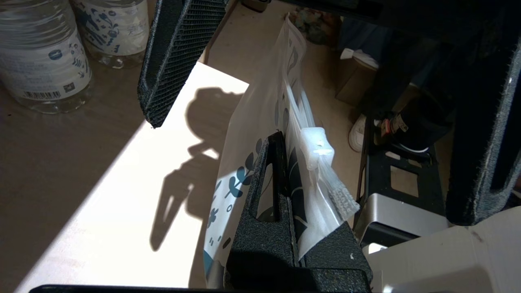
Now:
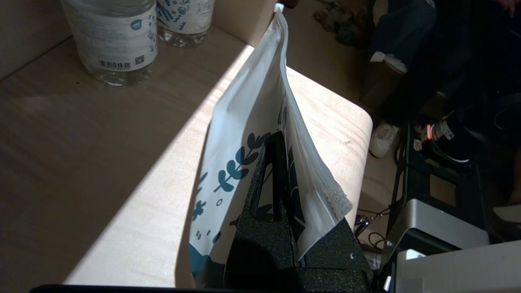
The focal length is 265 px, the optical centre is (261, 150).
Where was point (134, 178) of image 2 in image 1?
[70, 205]
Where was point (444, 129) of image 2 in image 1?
[399, 122]
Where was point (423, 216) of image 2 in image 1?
[384, 210]
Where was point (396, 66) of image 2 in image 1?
[365, 61]
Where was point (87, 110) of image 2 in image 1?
[20, 142]
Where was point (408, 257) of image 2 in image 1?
[370, 251]
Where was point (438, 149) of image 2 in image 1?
[396, 142]
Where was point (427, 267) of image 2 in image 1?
[385, 259]
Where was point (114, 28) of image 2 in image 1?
[30, 60]
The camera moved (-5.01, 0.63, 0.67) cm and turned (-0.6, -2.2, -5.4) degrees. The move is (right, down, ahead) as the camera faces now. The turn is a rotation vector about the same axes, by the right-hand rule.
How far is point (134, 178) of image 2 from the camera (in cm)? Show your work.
Match in image 1: (70, 205)
Lens distortion: small
Without the rotation = (70, 205) rotated by (0.6, 2.2, 5.4) degrees = (81, 183)
Shift in x = 81 - 134 = -53 px
Pixels from centre = 81 - 261 = -180 px
Depth = (focal length * move right - pixels from centre * move ahead) / shift = (265 * (-5.01) - (-180) * 0.67) / (-53) = (-1327.65 - (-120.6)) / (-53) = -1207.05 / (-53) = 22.8 cm
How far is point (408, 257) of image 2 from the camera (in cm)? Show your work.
Match in image 1: (370, 251)
Lens distortion: small
Without the rotation = (370, 251) rotated by (0.6, 2.2, 5.4) degrees = (372, 260)
Shift in x = 372 - 408 = -36 px
Pixels from centre = 372 - 261 = 111 px
Depth = (focal length * move right - pixels from centre * move ahead) / shift = (265 * (-5.01) - 111 * 0.67) / (-36) = (-1327.65 - 74.37) / (-36) = -1402.02 / (-36) = 38.9 cm
